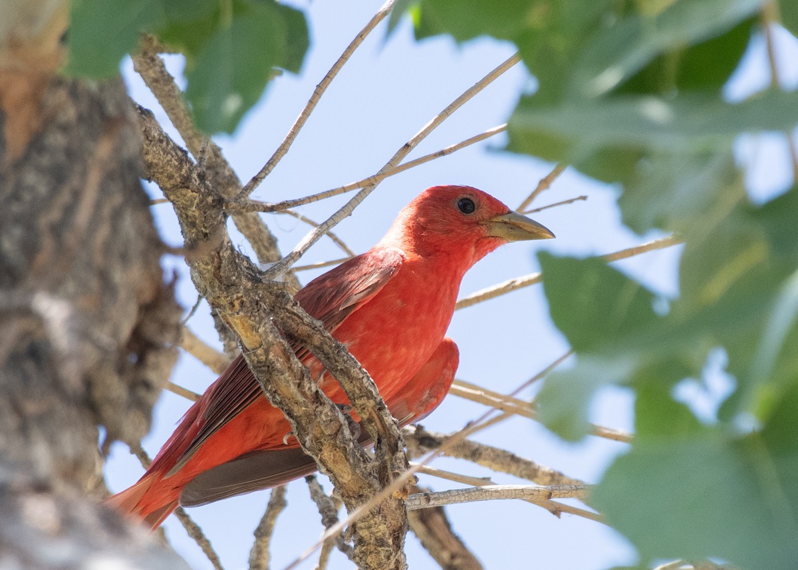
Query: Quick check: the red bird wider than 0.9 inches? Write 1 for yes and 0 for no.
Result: 1
